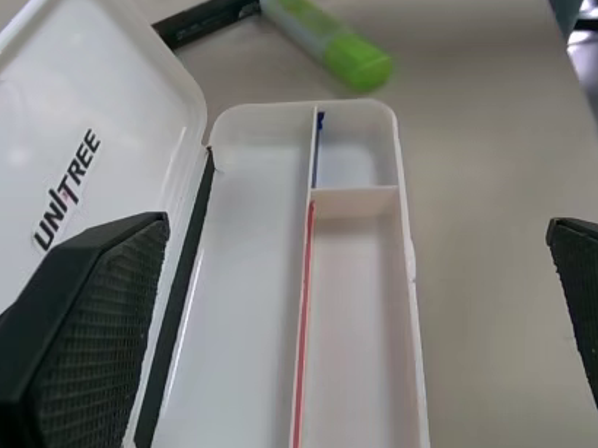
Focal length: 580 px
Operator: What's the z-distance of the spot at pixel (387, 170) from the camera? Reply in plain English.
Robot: In this image, the depth of the spot at pixel (387, 170) is roughly 24.9 cm.
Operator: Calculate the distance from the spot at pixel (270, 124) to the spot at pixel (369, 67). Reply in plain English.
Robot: The vector from the spot at pixel (270, 124) to the spot at pixel (369, 67) has a length of 6.6 cm.
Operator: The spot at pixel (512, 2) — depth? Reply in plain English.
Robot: The spot at pixel (512, 2) appears at a camera distance of 34.9 cm.
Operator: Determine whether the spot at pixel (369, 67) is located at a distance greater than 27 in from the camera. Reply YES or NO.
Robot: NO.
